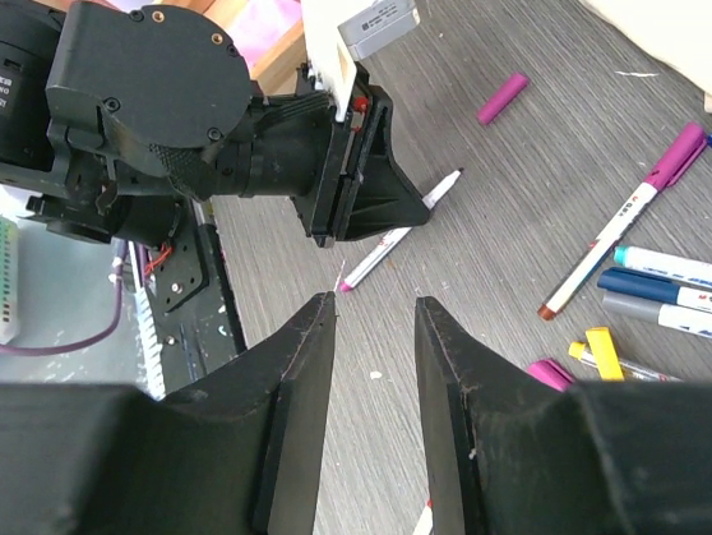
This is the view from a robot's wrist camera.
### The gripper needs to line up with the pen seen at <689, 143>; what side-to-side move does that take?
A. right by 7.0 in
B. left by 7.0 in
A

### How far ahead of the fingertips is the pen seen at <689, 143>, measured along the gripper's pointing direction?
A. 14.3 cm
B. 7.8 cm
A

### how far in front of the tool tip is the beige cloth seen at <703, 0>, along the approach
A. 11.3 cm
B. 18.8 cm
B

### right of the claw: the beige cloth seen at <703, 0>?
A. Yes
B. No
A

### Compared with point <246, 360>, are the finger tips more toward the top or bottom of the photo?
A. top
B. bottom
A

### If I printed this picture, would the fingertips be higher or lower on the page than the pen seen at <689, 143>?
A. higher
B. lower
B

